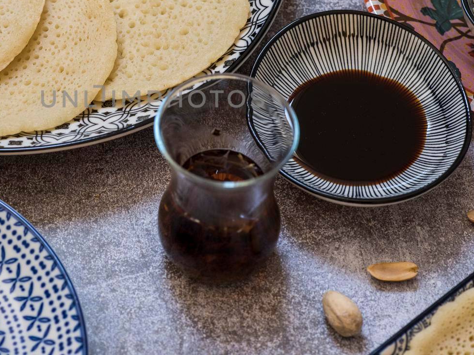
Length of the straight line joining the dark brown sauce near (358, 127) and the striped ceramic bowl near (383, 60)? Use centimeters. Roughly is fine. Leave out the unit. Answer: 4
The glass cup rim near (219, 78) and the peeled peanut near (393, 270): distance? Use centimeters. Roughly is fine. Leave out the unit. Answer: 11
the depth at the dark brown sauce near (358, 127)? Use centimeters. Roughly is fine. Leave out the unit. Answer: 47
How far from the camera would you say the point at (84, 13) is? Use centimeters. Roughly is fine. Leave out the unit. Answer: 48
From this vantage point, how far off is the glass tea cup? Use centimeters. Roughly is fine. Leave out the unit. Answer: 43
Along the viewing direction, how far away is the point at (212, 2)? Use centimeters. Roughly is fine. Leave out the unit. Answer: 50
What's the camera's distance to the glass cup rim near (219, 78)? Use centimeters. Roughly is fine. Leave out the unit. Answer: 42
